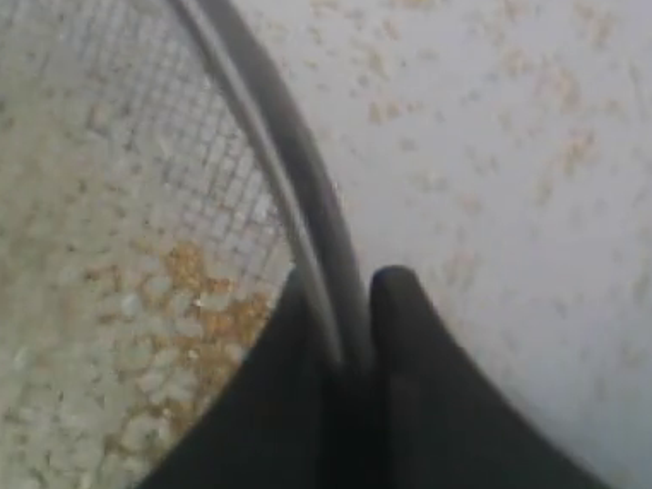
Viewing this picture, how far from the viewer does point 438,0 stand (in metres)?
0.217

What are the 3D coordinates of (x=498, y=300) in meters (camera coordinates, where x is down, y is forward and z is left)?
(0.014, 0.213, -0.043)

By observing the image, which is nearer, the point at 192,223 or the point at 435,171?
the point at 192,223

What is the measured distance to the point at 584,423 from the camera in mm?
211

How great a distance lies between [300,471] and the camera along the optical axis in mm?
83

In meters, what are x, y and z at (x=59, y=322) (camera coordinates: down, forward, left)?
(0.012, 0.136, 0.042)

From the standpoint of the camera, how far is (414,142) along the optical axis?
8.53 inches

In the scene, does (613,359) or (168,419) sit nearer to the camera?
(168,419)

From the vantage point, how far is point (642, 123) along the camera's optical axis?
8.26 inches

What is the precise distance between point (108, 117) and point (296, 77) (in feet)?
0.309

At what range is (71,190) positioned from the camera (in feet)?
0.445

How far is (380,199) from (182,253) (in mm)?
92

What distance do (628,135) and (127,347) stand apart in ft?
0.451

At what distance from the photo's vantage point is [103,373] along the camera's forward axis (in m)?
0.136

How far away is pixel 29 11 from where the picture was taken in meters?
0.133

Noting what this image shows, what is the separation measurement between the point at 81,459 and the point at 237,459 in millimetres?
65

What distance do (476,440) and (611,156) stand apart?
0.471ft

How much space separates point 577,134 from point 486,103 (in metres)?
0.024

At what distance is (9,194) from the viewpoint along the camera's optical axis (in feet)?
0.446

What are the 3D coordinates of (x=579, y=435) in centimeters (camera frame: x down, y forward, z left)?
(4.6, 21.1, -6.1)
